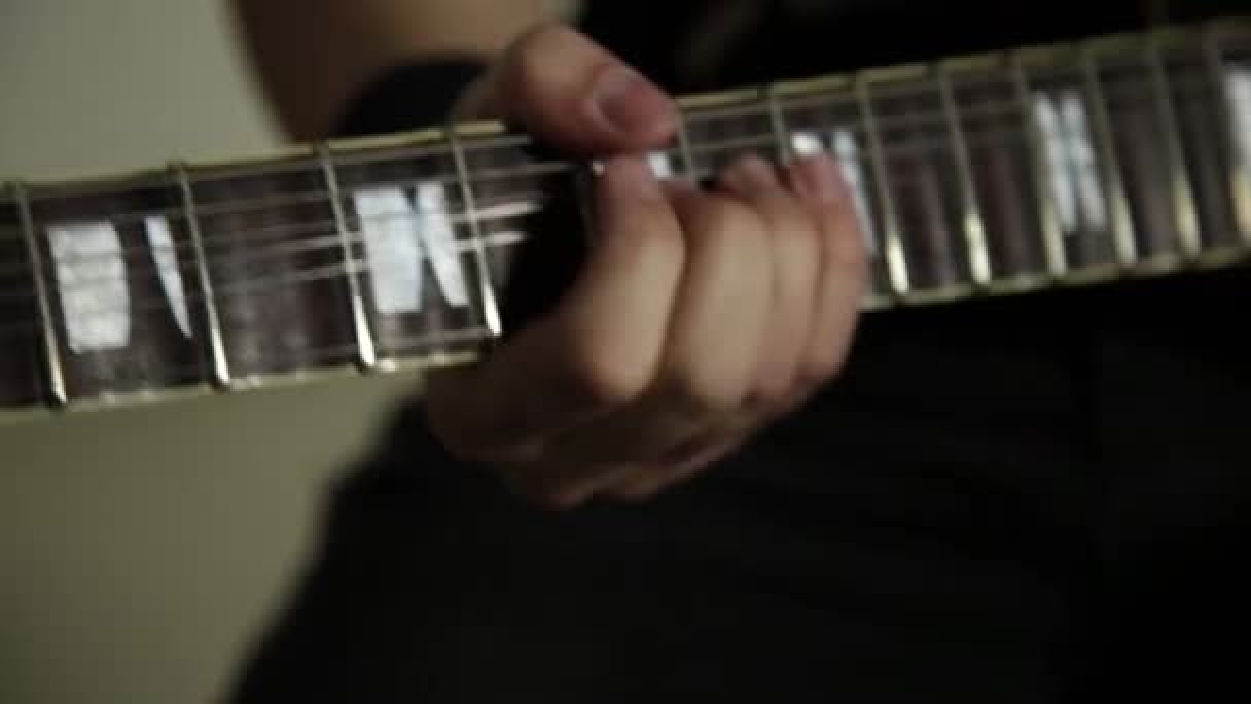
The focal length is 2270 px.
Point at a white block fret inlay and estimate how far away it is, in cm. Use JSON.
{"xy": [1070, 161], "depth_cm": 55.3}
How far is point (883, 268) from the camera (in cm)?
52.7
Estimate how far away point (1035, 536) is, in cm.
56.4
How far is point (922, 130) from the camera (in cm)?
53.0
